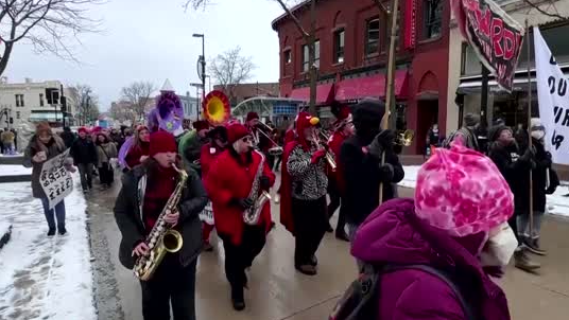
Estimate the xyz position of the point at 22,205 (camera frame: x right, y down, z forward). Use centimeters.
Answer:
(-552, 95, 890)

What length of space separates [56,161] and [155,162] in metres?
4.33

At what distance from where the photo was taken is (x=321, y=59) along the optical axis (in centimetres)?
2698

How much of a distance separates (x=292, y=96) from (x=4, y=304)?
27.0m

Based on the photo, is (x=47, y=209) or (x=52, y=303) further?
(x=47, y=209)

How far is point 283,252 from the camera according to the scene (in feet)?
19.2

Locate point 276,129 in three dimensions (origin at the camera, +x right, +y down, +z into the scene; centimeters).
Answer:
(-28, -108, 1492)

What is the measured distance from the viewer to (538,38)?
5293mm

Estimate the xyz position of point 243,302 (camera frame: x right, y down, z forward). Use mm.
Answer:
(-399, 1393, 4132)

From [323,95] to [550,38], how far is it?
45.1ft

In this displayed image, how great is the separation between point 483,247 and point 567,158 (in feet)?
16.0

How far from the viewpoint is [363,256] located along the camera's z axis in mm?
1306

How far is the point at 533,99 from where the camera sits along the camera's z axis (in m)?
13.8

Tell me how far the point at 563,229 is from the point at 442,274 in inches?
276

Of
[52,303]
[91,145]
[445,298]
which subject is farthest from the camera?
[91,145]

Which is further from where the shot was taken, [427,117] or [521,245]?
[427,117]

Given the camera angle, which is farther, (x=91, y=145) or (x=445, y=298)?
(x=91, y=145)

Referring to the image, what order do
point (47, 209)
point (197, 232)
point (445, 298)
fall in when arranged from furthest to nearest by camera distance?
point (47, 209), point (197, 232), point (445, 298)

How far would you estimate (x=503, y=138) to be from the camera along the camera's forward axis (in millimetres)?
5277

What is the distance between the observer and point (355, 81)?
906 inches

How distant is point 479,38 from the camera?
4.50 metres

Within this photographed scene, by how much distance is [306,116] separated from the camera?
4.84 m

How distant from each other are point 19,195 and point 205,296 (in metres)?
7.94
